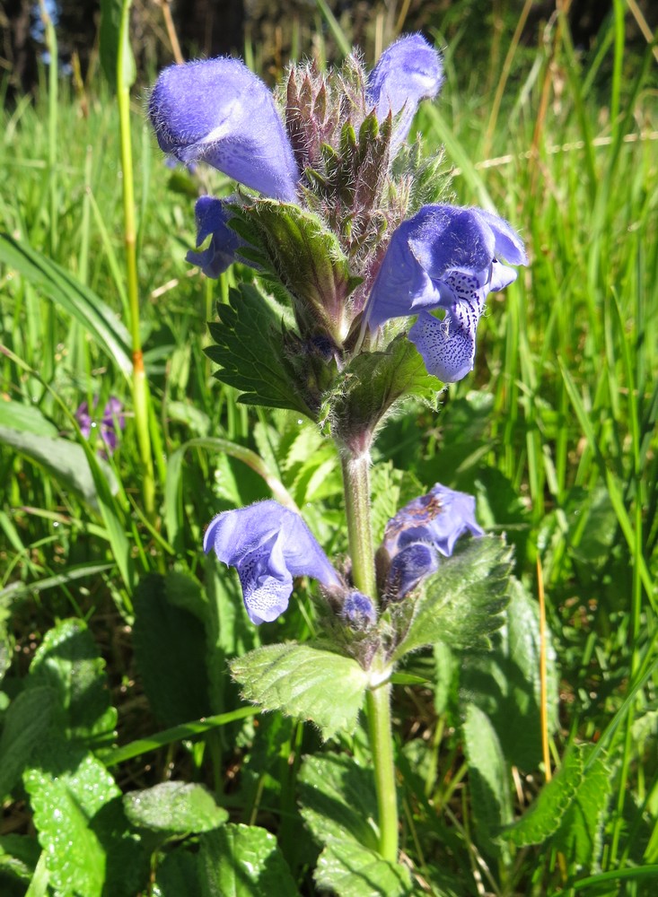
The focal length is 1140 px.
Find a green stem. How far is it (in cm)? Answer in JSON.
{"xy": [375, 692], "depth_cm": 24.6}
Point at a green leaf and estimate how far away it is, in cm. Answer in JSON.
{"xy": [514, 681], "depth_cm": 30.1}
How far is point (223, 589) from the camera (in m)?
0.29
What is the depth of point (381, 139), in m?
0.21
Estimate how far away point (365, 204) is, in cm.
21.6
